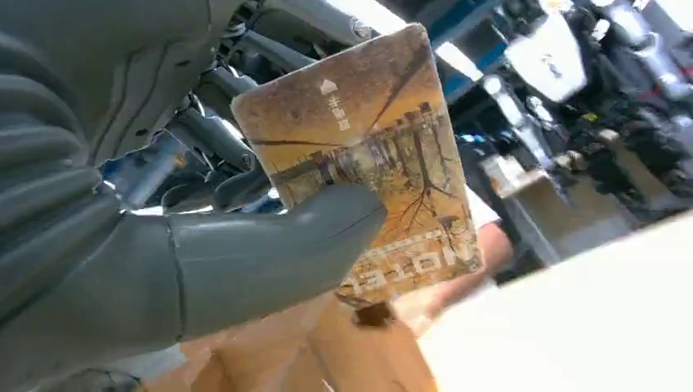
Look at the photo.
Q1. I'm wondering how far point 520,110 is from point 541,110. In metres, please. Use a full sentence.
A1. The distance from point 541,110 to point 520,110 is 0.11 m.

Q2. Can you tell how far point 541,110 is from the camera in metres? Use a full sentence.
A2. The range from the camera to point 541,110 is 2.01 m.

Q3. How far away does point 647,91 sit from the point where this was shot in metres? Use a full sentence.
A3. The z-distance from the camera to point 647,91 is 1.71 m.

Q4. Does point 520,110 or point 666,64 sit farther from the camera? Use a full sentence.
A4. Between point 520,110 and point 666,64, the object deeper in the scene is point 520,110.

